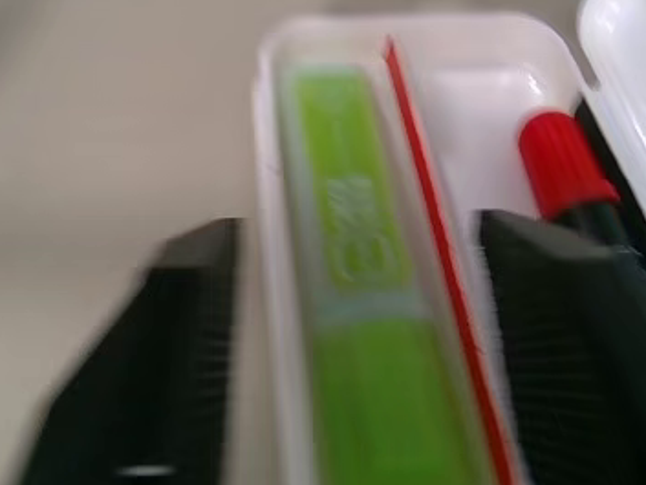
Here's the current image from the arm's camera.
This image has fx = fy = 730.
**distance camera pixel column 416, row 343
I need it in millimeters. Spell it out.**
One hundred fifty millimetres

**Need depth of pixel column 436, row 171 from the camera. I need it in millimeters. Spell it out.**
One hundred eighty-four millimetres

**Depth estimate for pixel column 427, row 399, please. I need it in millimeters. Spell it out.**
One hundred forty-three millimetres

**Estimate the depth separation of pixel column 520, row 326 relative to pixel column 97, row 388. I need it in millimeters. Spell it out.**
Twenty millimetres

